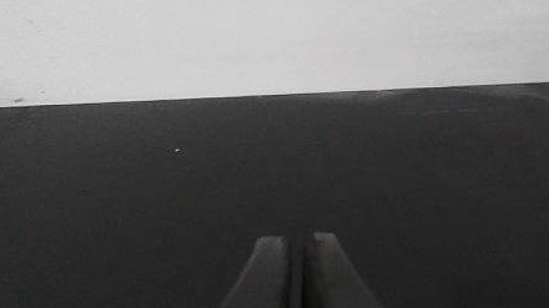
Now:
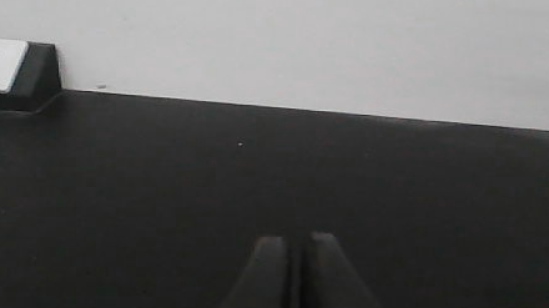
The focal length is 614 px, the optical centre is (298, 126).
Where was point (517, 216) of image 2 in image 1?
[481, 194]
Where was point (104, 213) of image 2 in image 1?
[26, 262]
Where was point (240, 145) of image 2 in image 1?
[177, 150]
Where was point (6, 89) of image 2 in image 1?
out of view
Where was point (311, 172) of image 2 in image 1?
[257, 173]
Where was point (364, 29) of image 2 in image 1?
[298, 1]
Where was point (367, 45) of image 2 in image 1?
[304, 18]
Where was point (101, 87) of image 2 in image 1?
[18, 101]
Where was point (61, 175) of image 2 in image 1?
out of view
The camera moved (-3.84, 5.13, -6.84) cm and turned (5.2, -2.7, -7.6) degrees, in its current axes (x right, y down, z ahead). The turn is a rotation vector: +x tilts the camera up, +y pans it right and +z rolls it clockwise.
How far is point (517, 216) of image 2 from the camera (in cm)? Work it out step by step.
Same point in image 1: (481, 194)
Lens distortion: small
With the camera's turn undone = (481, 194) rotated by (-5.2, 2.7, 7.6) degrees = (501, 279)
Shift in y = 279 - 216 = 63 px
Pixels from centre = 279 - 126 = 153 px
Depth = (focal length * move down - pixels from centre * move ahead) / shift = (614 * 5.13 - 153 * (-6.84)) / 63 = (3149.82 - (-1046.52)) / 63 = 4196.34 / 63 = 66.6 cm
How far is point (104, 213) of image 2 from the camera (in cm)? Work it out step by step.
Same point in image 1: (26, 262)
Lens distortion: small
With the camera's turn undone = (26, 262) rotated by (-5.2, 2.7, 7.6) degrees = (35, 282)
Shift in x = 35 - 104 = -69 px
Pixels from centre = 35 - 298 = -263 px
Depth = (focal length * move right - pixels from centre * move ahead) / shift = (614 * (-3.84) - (-263) * (-6.84)) / (-69) = (-2357.76 - 1798.92) / (-69) = -4156.68 / (-69) = 60.2 cm
